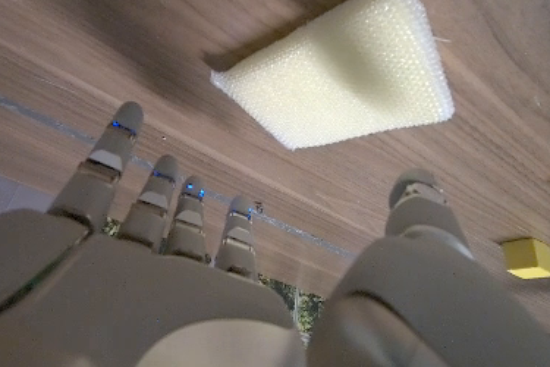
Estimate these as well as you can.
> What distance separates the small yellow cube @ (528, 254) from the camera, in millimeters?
285 millimeters.
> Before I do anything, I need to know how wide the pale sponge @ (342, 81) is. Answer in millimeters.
67 millimeters.
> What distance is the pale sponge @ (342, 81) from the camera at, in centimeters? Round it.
16 centimeters.
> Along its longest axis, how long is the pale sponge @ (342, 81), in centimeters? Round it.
9 centimeters.
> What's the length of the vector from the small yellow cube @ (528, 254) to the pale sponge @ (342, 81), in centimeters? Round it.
26 centimeters.
